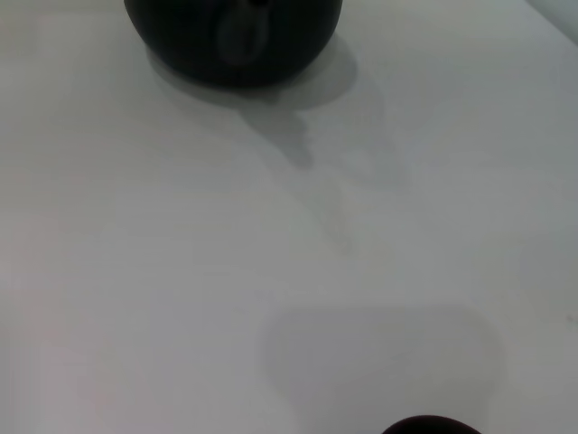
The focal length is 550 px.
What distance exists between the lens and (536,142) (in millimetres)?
340

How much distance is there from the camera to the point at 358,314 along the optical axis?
238 mm

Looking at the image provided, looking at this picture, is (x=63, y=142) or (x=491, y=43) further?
(x=491, y=43)

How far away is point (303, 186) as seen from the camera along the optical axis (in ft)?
0.94

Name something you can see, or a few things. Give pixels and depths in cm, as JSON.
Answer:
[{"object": "teapot", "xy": [233, 41], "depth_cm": 27.6}]

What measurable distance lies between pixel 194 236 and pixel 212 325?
0.159 ft

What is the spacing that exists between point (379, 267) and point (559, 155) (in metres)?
0.15

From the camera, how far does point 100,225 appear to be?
0.25 meters

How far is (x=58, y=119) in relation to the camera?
29.6 cm

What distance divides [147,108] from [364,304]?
168mm

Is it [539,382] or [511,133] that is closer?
[539,382]

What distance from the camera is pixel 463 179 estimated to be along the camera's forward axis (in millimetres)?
308

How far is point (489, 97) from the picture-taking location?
1.207ft

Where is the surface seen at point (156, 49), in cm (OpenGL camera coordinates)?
(-8.0, 9.7, -31.7)

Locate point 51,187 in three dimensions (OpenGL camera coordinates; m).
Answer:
(-0.117, 0.015, -0.264)

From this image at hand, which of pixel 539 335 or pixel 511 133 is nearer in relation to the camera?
pixel 539 335

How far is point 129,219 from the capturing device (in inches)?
10.12

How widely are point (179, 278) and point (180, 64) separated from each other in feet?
0.46
